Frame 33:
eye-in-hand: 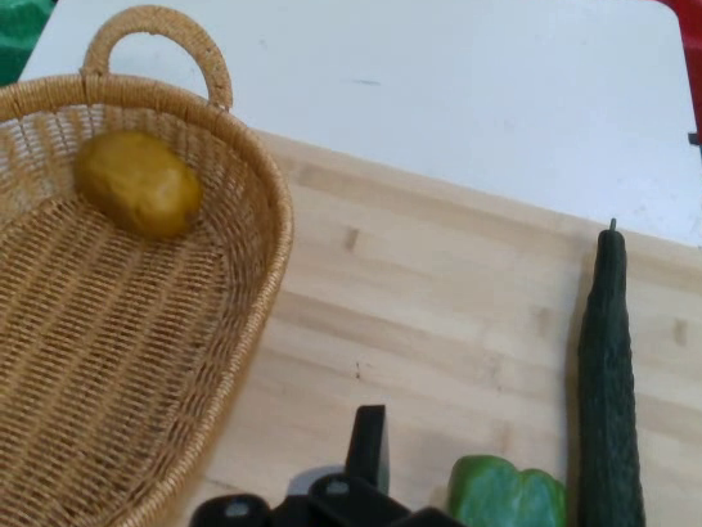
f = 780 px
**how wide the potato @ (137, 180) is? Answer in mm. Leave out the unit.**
64

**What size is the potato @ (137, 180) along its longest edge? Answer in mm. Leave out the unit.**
91

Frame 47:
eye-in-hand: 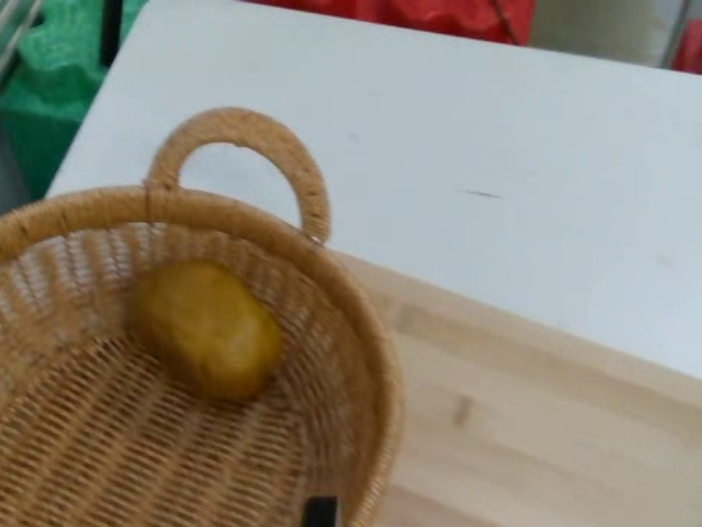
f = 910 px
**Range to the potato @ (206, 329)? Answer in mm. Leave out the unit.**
481

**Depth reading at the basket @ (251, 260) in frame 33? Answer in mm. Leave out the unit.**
546

